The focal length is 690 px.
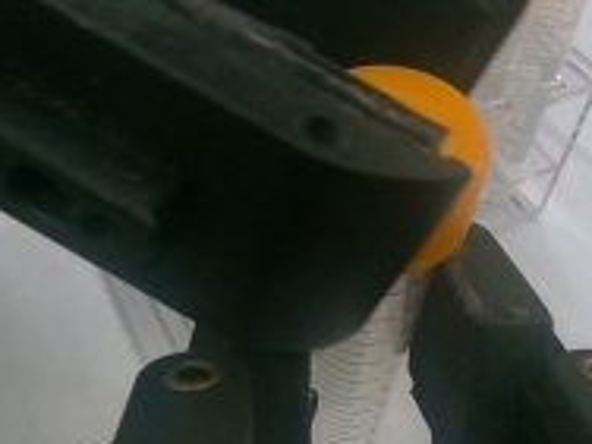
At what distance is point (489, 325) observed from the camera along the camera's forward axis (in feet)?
0.281

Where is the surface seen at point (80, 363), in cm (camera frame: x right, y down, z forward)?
(-7.5, 5.0, 23.7)

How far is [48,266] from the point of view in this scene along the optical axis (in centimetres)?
26.6

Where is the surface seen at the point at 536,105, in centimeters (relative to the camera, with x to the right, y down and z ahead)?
(8.5, -4.1, 24.1)

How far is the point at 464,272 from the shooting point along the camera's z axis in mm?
98

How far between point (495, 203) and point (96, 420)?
0.564 feet

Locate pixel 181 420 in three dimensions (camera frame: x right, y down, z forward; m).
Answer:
(-0.013, 0.022, 0.076)

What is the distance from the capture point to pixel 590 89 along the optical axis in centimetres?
23.8

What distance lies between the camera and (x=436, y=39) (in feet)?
0.243

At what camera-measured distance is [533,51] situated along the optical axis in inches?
9.12

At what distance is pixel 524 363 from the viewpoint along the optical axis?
0.087 metres

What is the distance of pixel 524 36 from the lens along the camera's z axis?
0.229 metres

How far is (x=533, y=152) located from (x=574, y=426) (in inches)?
8.10

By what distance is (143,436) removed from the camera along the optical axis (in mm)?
73
